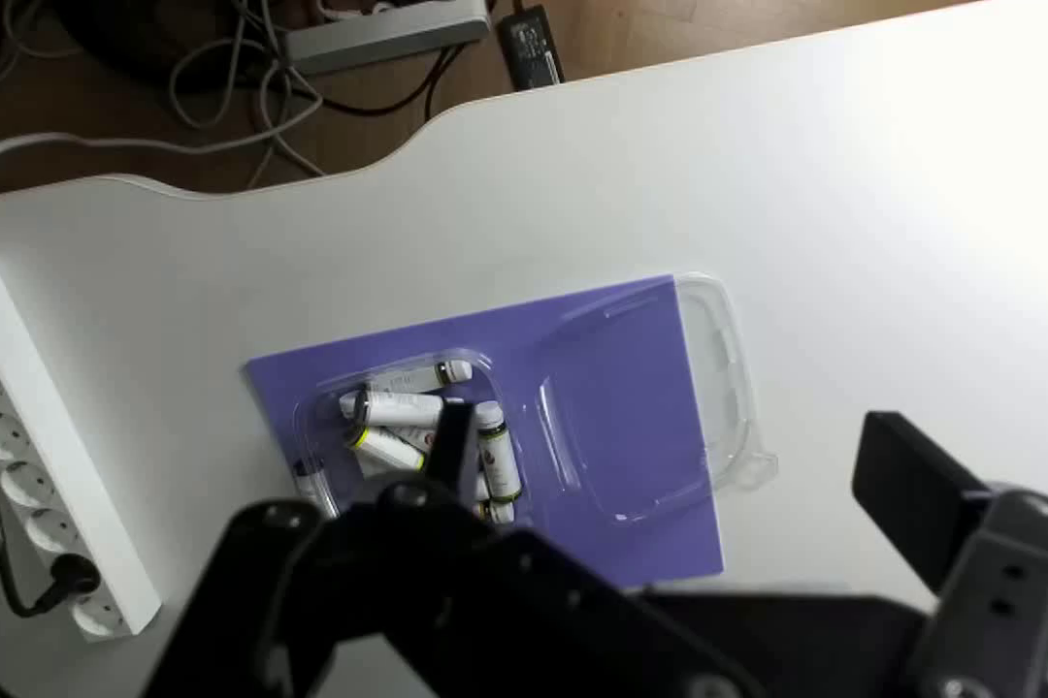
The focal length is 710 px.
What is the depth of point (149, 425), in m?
0.567
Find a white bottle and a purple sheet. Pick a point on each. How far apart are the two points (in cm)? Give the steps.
White bottle: at (423, 379), depth ≈ 51.9 cm
Purple sheet: at (587, 376), depth ≈ 53.9 cm
Offset in the image plane ≈ 12.1 cm
Depth offset = 53.9 - 51.9 = 2.0 cm
Distance = √(offset in the image plane² + depth offset²) = √(12.1² + 2.0²) = 12.3 cm
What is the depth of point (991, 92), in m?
0.462
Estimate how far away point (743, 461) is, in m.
0.561
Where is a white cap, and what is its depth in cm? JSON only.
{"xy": [492, 413], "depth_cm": 53.3}
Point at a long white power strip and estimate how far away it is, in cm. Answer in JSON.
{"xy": [1, 389], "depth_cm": 52.9}
